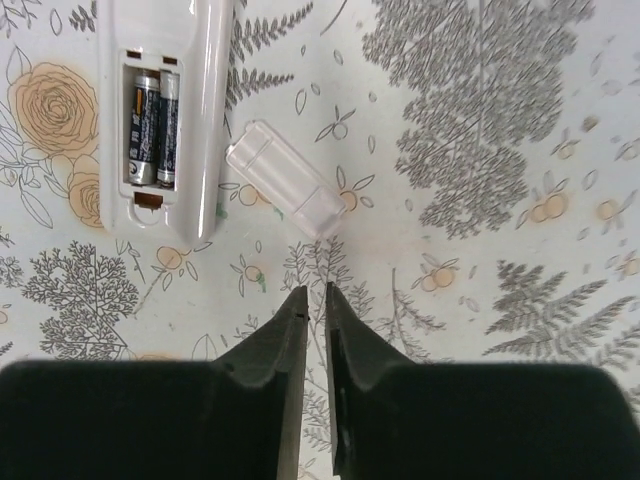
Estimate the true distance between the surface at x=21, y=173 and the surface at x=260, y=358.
17.0 centimetres
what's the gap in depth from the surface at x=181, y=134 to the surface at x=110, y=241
3.7 centimetres
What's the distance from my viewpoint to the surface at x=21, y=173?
18.1 centimetres
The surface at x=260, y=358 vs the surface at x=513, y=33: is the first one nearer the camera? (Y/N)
Y
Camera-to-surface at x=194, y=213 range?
16.5 centimetres
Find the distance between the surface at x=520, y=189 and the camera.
17.7 centimetres
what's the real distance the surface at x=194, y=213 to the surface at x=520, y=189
14.5 centimetres
